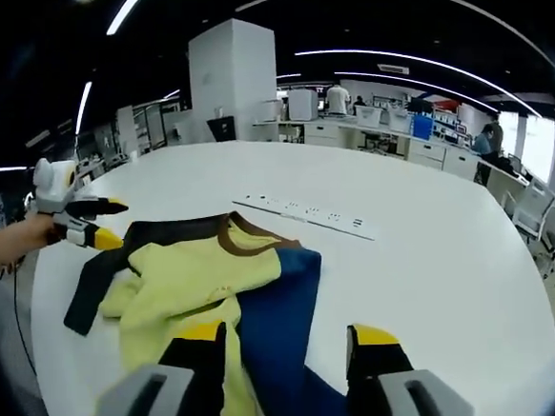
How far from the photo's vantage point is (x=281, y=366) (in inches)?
4.96

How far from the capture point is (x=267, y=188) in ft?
1.568

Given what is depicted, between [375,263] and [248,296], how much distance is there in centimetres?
17.0

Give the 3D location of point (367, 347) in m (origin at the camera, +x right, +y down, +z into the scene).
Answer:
(0.042, 0.063, 0.069)

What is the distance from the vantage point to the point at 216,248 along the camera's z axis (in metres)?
0.283

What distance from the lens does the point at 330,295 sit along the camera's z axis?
203mm

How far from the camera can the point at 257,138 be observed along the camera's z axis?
2821 millimetres

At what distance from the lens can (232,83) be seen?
89.13 inches

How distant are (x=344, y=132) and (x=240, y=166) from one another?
1.937 m

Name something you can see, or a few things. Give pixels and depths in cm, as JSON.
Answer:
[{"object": "blue sleeve", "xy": [278, 316], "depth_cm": 17.4}, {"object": "white power strip", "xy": [303, 213], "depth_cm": 36.2}]

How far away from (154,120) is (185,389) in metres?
7.035

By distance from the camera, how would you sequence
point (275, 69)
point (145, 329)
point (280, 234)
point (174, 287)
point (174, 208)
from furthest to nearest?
point (275, 69) → point (174, 208) → point (280, 234) → point (174, 287) → point (145, 329)

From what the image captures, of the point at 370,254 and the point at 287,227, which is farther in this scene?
the point at 287,227

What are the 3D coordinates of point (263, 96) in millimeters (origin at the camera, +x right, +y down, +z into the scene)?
(-218, -1712, 2725)

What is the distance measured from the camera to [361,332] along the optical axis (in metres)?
0.082

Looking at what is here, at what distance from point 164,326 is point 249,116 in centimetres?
286.1

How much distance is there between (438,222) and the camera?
31.1 centimetres

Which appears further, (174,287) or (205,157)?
(205,157)
